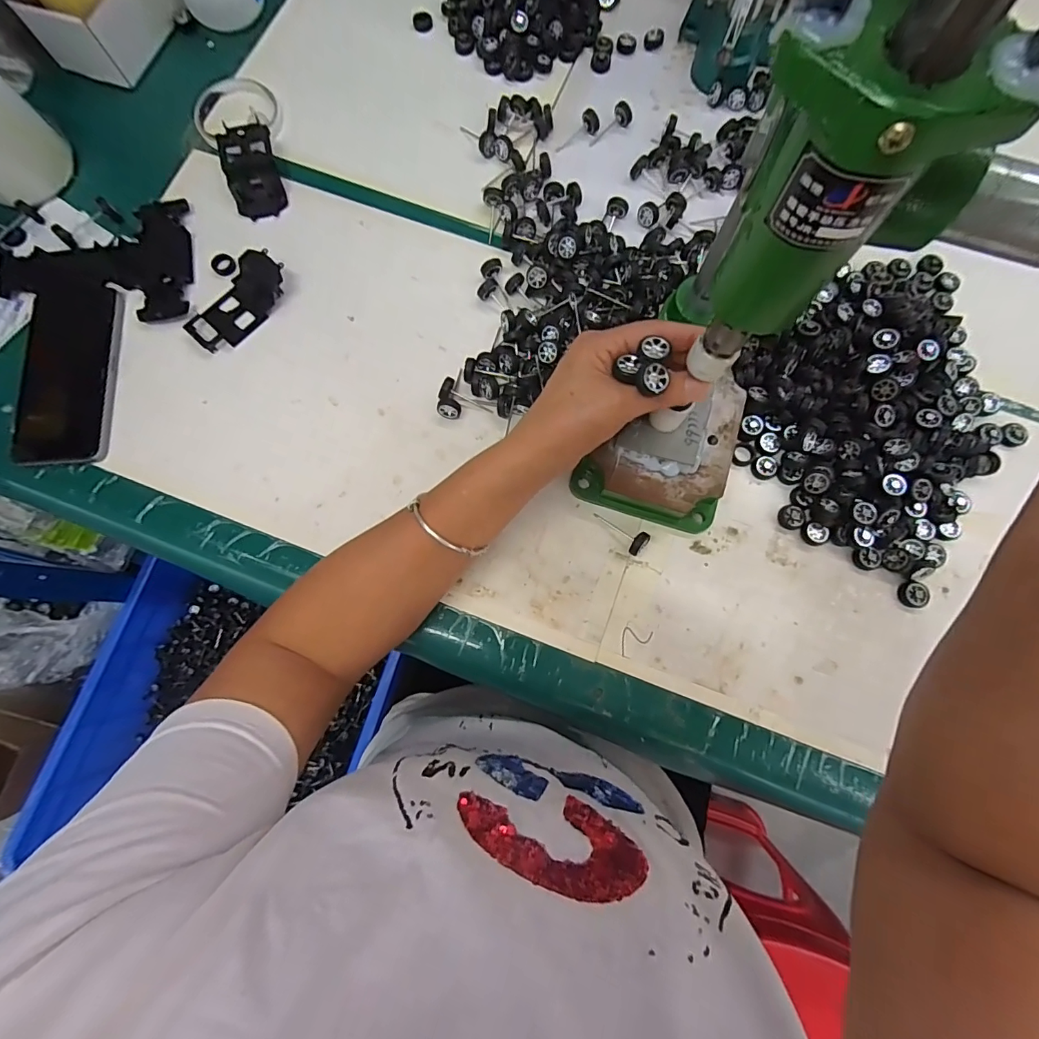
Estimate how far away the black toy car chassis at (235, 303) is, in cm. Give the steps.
Endpoints: (258, 250), (212, 353)
Real size ≈ 10.0 cm
Apparent size = √((258 − 212)² + (353 − 250)²) = 113 px
Focal length ≈ 470 px
Depth = focal length × real size / apparent size = 470 × 10.0 / 113 = 41.6 cm
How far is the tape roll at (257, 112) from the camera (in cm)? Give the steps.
Endpoints: (193, 113), (282, 113)
Real size ≈ 8.8 cm
Apparent size = 282 − 193 = 89 px
Depth = focal length × real size / apparent size = 470 × 8.8 / 89 = 46.5 cm
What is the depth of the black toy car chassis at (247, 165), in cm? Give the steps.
Endpoints: (238, 125), (264, 218)
Real size ≈ 9.1 cm
Apparent size = √((264 − 238)² + (218 − 125)²) = 97 px
Depth = focal length × real size / apparent size = 470 × 9.1 / 97 = 44.1 cm
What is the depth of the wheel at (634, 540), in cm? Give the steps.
Endpoints: (592, 514), (651, 538)
Real size ≈ 5.1 cm
Apparent size = √((651 − 592)² + (538 − 514)²) = 64 px
Depth = focal length × real size / apparent size = 470 × 5.1 / 64 = 37.5 cm
